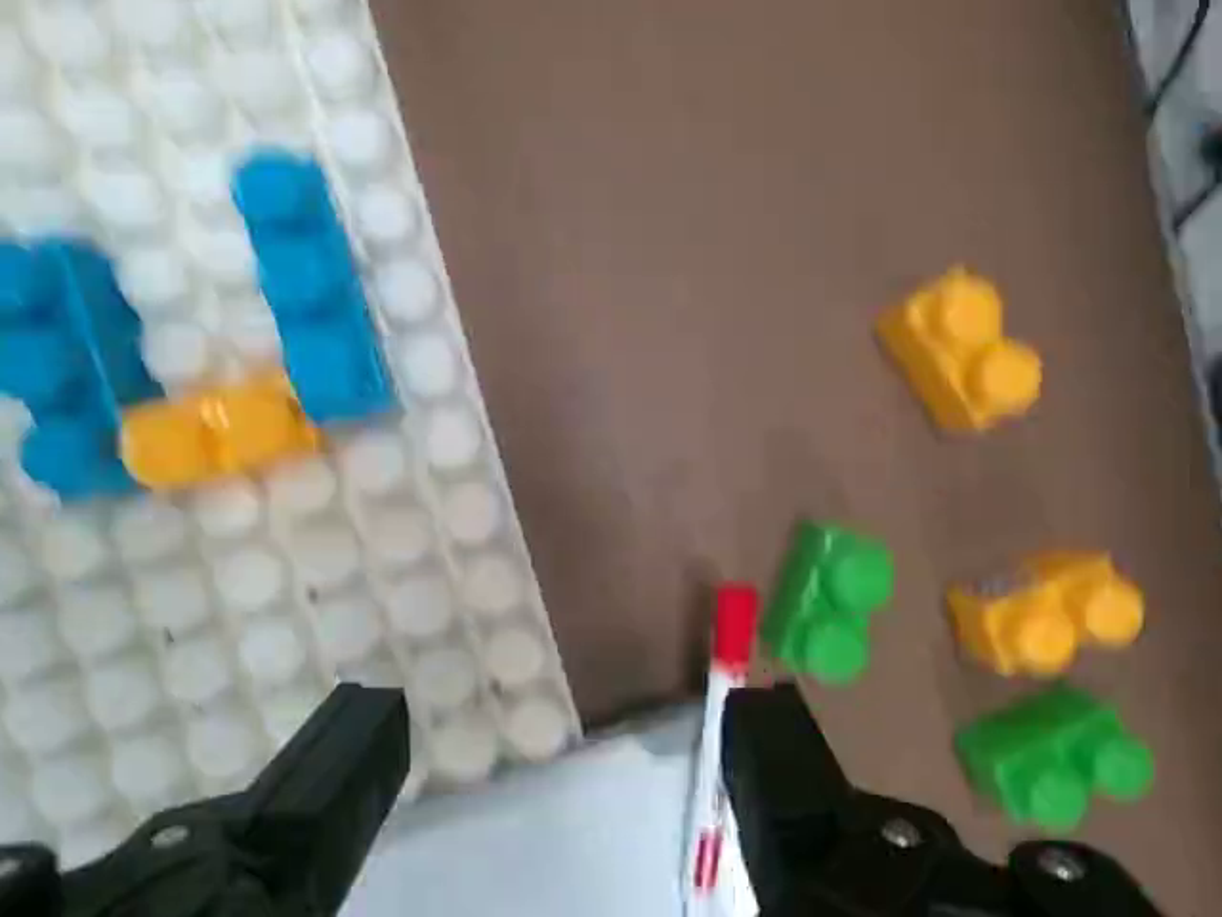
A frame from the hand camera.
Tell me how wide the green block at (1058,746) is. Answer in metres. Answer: 0.067
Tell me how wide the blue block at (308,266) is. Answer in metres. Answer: 0.031
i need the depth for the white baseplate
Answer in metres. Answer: 0.298
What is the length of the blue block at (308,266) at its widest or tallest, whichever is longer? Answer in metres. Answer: 0.095
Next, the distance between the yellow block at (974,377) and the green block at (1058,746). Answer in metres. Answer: 0.171
